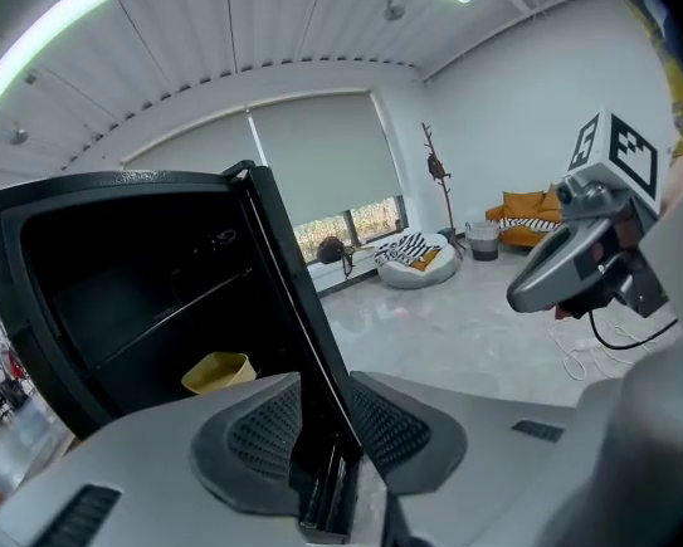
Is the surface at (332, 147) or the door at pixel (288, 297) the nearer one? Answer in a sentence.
Of the two, the surface at (332, 147) and the door at pixel (288, 297), the one nearest the camera is the door at pixel (288, 297).

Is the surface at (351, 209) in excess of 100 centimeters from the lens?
yes

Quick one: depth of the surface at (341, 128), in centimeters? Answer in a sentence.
The camera is separated from the surface at (341, 128) by 214.0 centimeters.

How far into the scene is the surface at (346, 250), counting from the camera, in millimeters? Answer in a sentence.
The depth of the surface at (346, 250) is 2325 millimeters.

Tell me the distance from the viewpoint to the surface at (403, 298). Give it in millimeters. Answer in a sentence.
The surface at (403, 298) has a depth from the camera of 1782 millimeters.

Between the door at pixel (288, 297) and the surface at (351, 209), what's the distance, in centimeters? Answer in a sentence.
The distance separating the door at pixel (288, 297) and the surface at (351, 209) is roughly 233.7 centimeters.

